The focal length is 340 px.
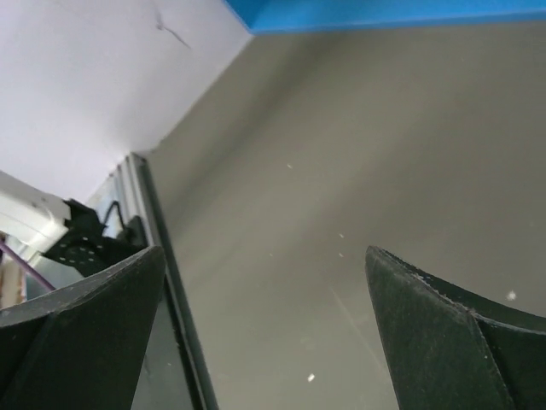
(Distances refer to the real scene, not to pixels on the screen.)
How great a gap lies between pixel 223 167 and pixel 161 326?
25.1cm

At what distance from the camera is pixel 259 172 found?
0.48 metres

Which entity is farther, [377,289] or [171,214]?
[171,214]

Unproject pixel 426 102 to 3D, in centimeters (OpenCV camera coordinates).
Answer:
(16.5, -11.2, 35.4)

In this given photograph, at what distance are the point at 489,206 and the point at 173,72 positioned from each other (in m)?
0.63

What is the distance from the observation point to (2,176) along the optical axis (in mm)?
395

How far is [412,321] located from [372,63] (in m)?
0.40

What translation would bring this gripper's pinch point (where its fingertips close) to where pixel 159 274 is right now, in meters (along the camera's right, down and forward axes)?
(-0.044, 0.008, -0.008)

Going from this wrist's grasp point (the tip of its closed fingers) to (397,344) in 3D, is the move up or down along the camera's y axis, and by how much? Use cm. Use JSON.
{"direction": "down", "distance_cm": 2.6}

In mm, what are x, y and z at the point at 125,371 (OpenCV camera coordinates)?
(-48, 54, 109)

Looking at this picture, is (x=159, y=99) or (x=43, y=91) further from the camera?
(x=159, y=99)

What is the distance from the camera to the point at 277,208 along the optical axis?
0.43m

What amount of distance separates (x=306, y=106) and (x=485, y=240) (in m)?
0.29

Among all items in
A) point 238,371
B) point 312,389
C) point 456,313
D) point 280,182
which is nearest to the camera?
point 456,313

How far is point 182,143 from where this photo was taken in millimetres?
635

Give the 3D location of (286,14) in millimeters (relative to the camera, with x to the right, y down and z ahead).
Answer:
(23, -336, 576)

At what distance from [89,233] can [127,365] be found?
41.2 cm

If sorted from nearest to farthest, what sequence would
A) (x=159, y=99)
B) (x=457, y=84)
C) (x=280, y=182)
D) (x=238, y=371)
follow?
(x=457, y=84)
(x=238, y=371)
(x=280, y=182)
(x=159, y=99)

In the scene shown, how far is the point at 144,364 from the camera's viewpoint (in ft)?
1.51

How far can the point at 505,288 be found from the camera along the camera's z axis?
10.02 inches

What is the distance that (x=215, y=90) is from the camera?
2.091 ft

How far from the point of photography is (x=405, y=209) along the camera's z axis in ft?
1.07

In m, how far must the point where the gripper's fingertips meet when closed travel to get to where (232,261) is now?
0.30

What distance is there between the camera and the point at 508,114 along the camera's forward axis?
29.9 centimetres

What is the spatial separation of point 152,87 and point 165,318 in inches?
18.78

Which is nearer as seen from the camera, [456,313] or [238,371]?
[456,313]

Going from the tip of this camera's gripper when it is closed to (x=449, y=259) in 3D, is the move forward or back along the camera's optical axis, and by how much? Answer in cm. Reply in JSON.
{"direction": "forward", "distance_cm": 13.7}
